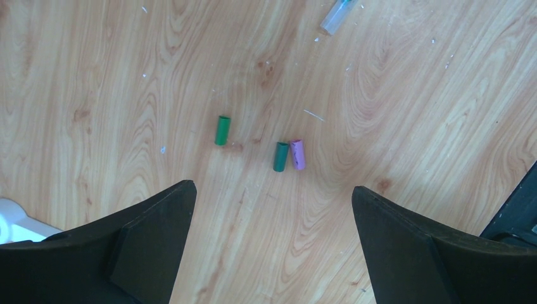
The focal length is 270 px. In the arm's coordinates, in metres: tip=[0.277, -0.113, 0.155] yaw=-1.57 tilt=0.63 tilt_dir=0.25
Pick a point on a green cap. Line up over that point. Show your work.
Green cap: pixel (281, 156)
Spot straight below the gripper: (297, 138)
Offset right in the image ≈ -0.016 m
Offset up in the image ≈ -0.020 m
Image right, in the arm's axes = (cos(yaw), sin(yaw)) = (cos(-1.57), sin(-1.57)) = (0.001, -1.000)
Image up, in the arm's axes = (-sin(yaw), cos(yaw)) = (1.000, 0.001)
Move = offset right × image right + offset up × image up = -0.016 × (0.001, -1.000) + (-0.020) × (1.000, 0.001) = (-0.020, 0.016) m
Goal = tip + move = (0.277, -0.113) + (-0.020, 0.016) = (0.257, -0.097) m
Length of the move = √((-0.020)² + 0.016²) = 0.026 m
Lined up before the move (within 0.02 m)? 0.026 ≥ 0.02, so no
